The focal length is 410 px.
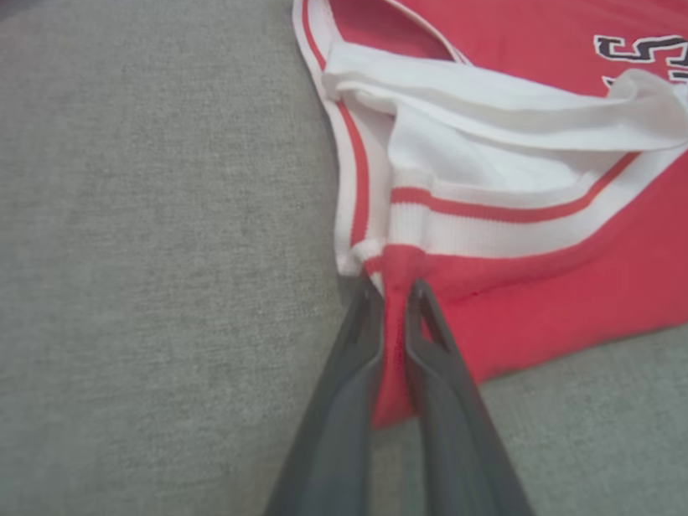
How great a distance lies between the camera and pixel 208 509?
8.8cm

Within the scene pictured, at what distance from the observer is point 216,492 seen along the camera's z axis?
0.295 feet

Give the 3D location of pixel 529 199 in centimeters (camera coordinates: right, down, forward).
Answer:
(5.1, -1.6, 10.7)

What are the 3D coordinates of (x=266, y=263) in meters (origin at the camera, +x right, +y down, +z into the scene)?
(-0.021, 0.002, 0.115)

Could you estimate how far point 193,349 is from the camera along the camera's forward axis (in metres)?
0.103

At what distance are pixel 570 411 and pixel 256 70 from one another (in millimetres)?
152

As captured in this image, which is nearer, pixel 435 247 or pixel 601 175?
pixel 435 247

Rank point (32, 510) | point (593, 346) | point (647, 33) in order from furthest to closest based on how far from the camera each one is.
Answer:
point (647, 33), point (593, 346), point (32, 510)

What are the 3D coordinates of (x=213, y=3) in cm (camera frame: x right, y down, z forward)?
(-5.4, -10.6, 17.8)

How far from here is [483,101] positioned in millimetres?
122

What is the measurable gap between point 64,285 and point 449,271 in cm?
9.4

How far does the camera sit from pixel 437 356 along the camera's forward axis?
0.250ft

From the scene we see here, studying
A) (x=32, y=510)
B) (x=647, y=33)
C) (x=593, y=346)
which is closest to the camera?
(x=32, y=510)

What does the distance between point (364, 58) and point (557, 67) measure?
99 millimetres

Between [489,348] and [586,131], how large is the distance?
0.077 meters

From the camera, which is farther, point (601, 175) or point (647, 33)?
point (647, 33)

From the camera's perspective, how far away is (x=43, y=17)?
0.163m

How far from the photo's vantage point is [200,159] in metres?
0.131

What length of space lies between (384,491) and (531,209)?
80mm

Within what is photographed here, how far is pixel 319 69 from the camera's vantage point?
0.504 feet

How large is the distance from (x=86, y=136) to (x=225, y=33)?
6.8cm

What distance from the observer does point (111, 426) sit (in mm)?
94

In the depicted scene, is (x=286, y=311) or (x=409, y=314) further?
(x=286, y=311)
